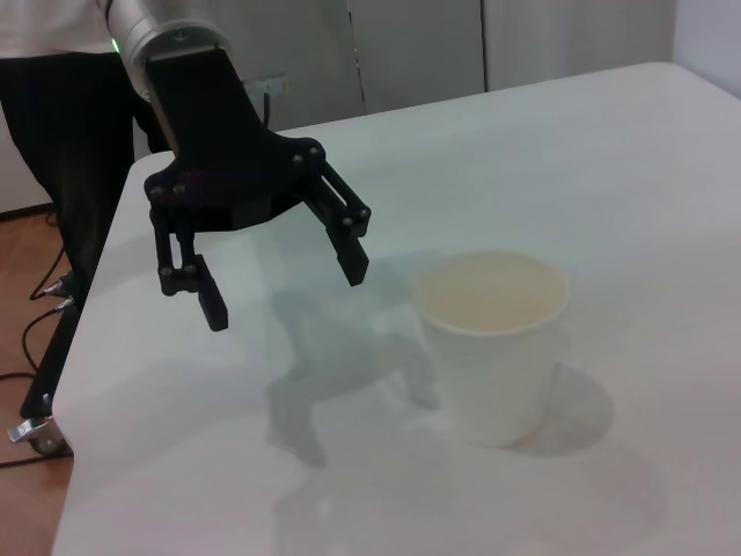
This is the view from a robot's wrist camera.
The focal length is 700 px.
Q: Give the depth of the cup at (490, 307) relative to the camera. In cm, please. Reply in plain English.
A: The camera sees the cup at (490, 307) at a depth of 37.9 centimeters.
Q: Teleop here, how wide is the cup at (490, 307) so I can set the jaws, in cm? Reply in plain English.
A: The cup at (490, 307) is roughly 6.2 centimeters across.
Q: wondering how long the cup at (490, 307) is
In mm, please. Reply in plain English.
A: Lengthwise, the cup at (490, 307) comes in at around 103 millimeters.
